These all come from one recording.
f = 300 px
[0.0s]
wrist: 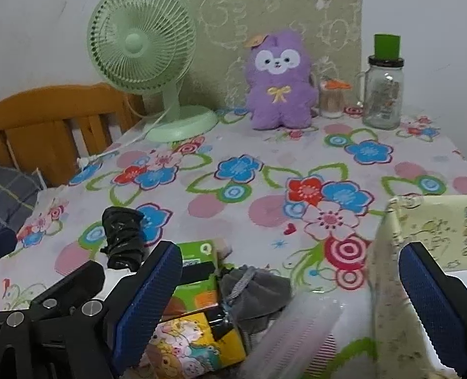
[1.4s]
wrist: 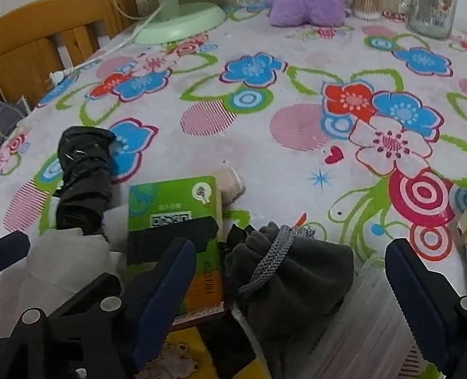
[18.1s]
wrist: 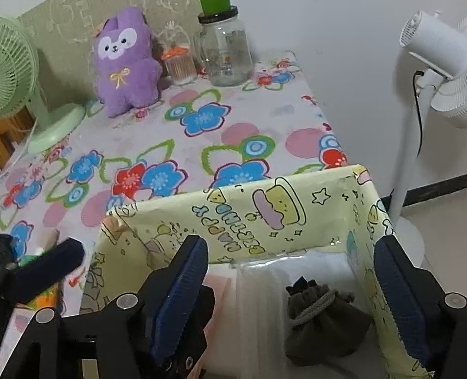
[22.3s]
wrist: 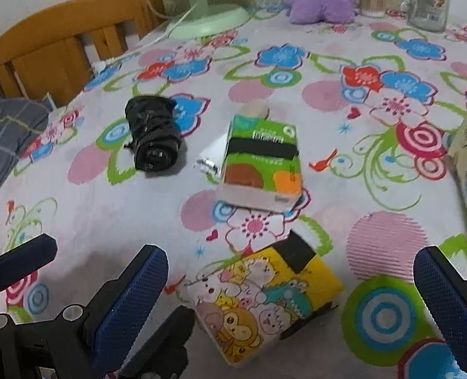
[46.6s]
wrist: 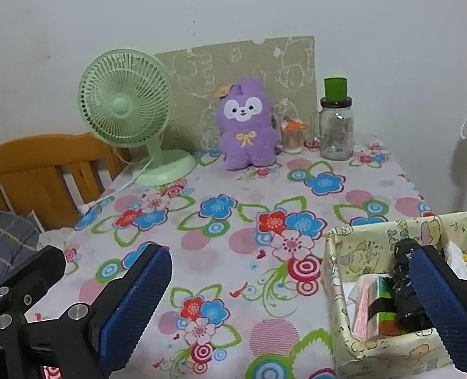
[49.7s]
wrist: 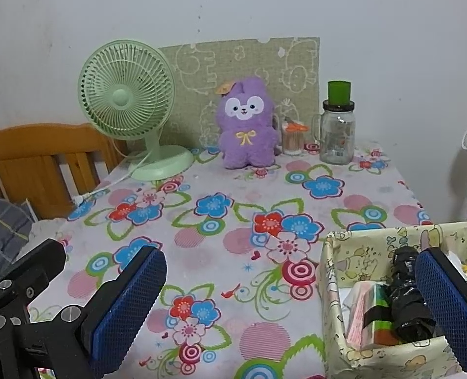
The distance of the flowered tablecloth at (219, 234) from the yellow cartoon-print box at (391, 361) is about 36 centimeters.
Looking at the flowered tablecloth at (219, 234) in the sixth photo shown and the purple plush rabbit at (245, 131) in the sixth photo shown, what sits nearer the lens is the flowered tablecloth.
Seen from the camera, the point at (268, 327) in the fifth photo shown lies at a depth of 34 centimeters.
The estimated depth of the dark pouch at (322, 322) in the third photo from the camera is 18 centimeters.
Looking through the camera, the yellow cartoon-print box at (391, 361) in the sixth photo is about 18 centimeters away.
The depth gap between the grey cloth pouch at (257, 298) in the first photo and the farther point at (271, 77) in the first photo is 33 centimeters.
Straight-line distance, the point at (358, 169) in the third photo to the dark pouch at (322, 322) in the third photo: 11 centimeters.
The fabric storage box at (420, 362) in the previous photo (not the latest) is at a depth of 20 centimeters.
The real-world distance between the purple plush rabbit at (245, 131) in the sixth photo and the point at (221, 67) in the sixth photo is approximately 20 centimeters.
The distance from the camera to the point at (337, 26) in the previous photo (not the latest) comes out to 65 centimeters.
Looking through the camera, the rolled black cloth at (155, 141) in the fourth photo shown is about 25 centimeters away.
